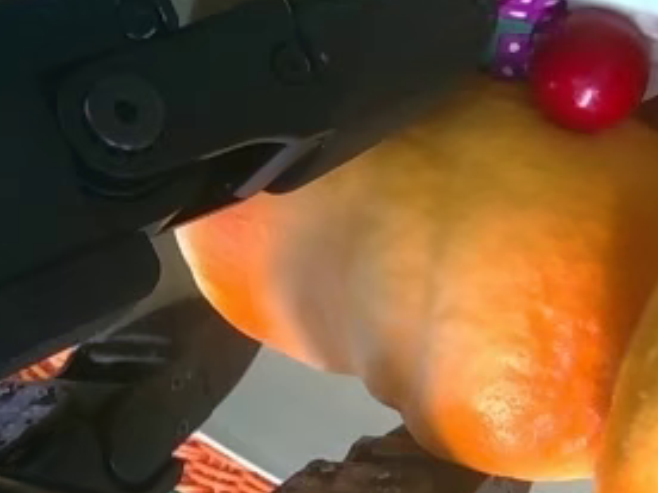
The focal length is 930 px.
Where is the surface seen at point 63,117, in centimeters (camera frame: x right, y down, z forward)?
(-2.2, -1.0, 7.8)

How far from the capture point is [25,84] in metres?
0.077

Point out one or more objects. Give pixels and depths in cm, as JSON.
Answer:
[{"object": "bread", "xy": [492, 298], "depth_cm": 10.5}, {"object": "red berry", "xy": [592, 65], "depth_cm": 10.5}]

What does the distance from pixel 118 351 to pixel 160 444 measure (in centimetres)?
1.4

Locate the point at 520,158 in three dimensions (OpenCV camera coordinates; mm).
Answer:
(22, -10, 107)

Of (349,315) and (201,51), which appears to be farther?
(349,315)

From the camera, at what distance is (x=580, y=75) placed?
10.5 cm

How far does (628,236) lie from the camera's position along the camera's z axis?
10.3 centimetres

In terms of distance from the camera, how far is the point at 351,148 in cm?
10.0

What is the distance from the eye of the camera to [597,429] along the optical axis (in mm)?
104

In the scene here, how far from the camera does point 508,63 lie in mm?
111

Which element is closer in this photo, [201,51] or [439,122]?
[201,51]

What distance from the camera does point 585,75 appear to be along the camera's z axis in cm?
10.5

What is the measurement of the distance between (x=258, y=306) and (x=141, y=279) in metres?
0.044

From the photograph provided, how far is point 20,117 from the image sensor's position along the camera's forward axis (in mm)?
77

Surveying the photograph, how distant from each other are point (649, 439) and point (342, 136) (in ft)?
0.138
